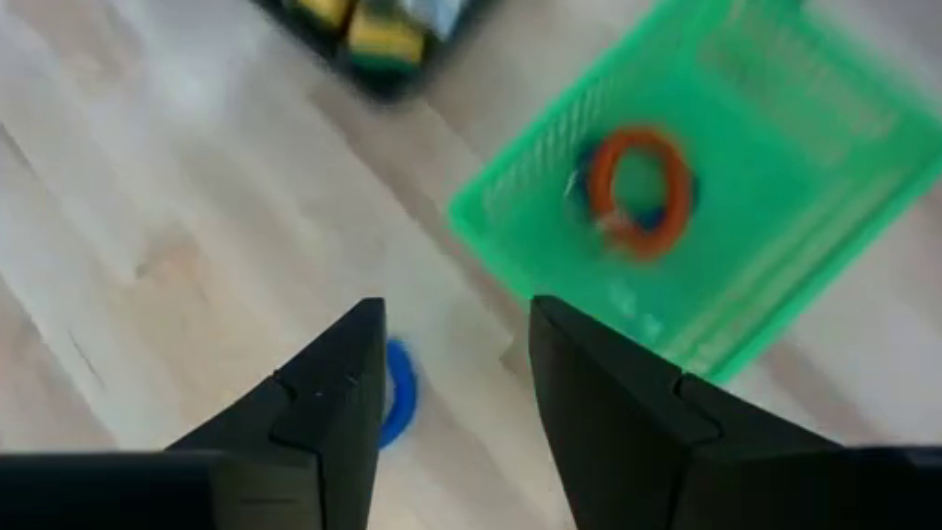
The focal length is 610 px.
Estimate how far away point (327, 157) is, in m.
0.294
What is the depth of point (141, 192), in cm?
30.4
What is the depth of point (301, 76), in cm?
30.2
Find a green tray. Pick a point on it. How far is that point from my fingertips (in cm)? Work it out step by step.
Where the fingertips would meet: pixel (470, 332), depth ≈ 10.9 cm
Green tray: pixel (815, 141), depth ≈ 25.6 cm
Forward = object depth - fingertip depth = 25.6 - 10.9 = 14.7 cm
Right of the fingertips ≈ 16.2 cm
Down from the fingertips ≈ -5.6 cm
Straight-line distance = √(forward² + right² + down²) = √(14.7² + 16.2² + (-5.6)²) = 22.6 cm
